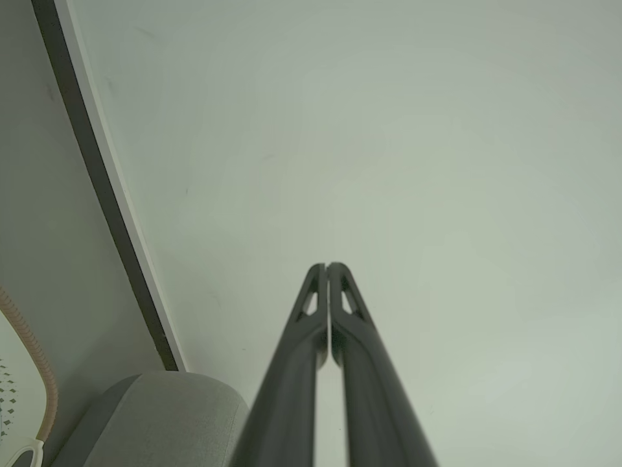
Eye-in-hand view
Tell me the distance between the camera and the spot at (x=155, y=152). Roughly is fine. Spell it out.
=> Sixty-four centimetres.
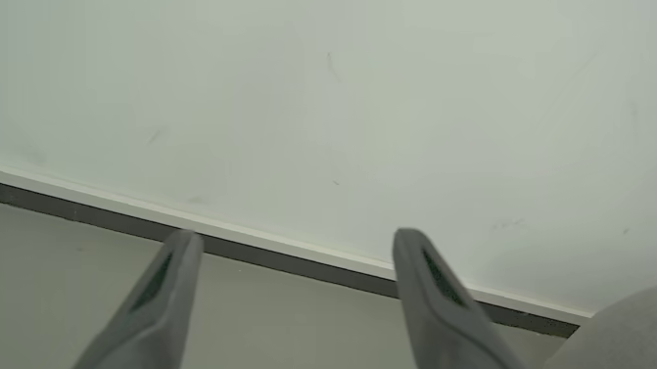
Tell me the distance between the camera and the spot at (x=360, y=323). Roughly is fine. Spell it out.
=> Eighty centimetres.
